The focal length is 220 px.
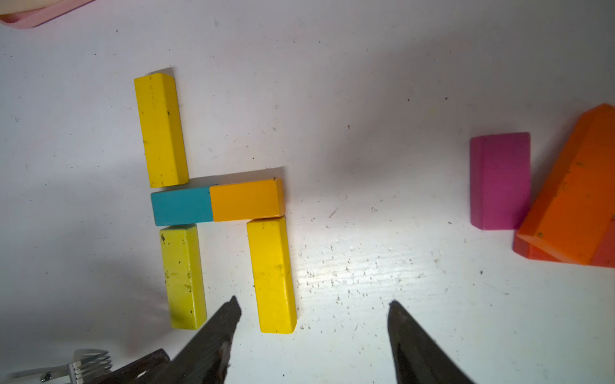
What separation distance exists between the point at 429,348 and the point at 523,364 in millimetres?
174

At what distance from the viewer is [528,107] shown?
14.7cm

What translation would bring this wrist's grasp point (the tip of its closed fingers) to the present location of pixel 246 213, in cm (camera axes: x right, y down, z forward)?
(-5.0, -3.3, 8.1)

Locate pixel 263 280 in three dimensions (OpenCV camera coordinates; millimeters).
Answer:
(-36, 69, 179)

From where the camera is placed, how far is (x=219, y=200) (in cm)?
17.9

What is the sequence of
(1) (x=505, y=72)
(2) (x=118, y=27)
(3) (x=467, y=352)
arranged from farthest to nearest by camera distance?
(2) (x=118, y=27) > (3) (x=467, y=352) > (1) (x=505, y=72)

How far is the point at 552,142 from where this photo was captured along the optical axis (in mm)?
146

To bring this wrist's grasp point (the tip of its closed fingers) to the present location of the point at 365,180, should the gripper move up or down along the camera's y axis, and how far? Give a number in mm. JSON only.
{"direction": "up", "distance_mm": 58}

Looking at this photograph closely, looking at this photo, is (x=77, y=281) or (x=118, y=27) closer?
(x=118, y=27)

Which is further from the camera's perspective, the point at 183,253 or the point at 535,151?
the point at 183,253

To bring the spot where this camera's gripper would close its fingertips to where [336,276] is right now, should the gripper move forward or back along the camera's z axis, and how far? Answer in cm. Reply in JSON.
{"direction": "forward", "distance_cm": 8.7}

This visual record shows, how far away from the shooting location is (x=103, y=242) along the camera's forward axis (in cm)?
22.4

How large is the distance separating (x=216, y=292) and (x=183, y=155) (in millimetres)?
124

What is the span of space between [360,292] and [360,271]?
0.02 meters

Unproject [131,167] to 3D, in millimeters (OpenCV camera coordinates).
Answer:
(-171, -21, 210)

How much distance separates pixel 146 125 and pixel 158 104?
0.02 metres

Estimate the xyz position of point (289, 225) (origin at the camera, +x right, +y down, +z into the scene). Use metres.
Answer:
(-0.015, 0.028, 0.186)

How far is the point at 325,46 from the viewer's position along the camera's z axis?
16.7 cm

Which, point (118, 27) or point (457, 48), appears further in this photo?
point (118, 27)

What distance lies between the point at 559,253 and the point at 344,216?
0.13 metres

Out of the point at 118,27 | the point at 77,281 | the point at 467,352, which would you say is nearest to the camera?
the point at 467,352

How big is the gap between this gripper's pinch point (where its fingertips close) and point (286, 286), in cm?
8.7

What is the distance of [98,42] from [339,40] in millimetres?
227

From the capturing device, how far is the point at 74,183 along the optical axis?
0.22 m

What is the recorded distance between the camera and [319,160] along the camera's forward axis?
17.6 cm

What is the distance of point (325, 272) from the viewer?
0.18 m

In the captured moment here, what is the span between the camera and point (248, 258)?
0.20 meters
